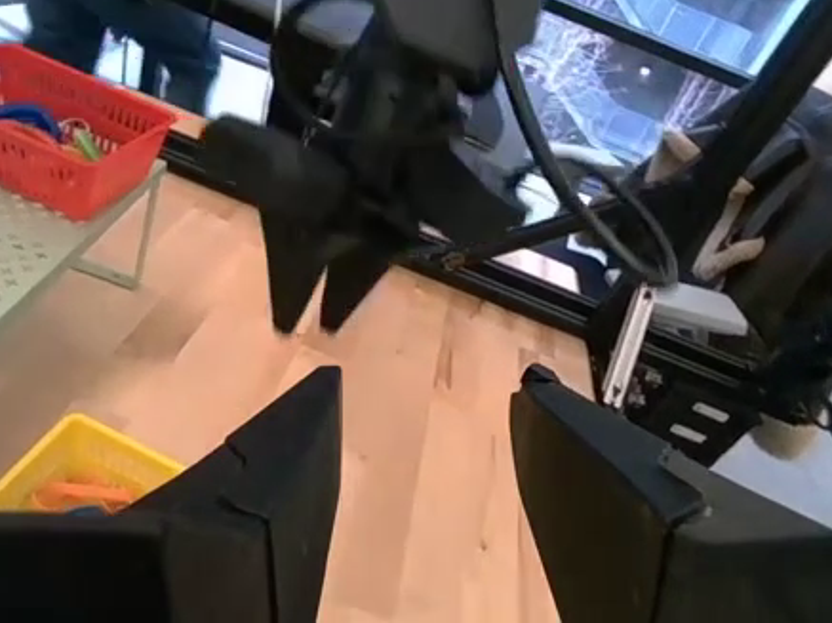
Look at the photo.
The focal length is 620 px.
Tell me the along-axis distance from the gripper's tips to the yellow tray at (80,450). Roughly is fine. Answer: 25 centimeters
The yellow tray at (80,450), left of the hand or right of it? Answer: Left
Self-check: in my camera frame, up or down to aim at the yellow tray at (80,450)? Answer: Down
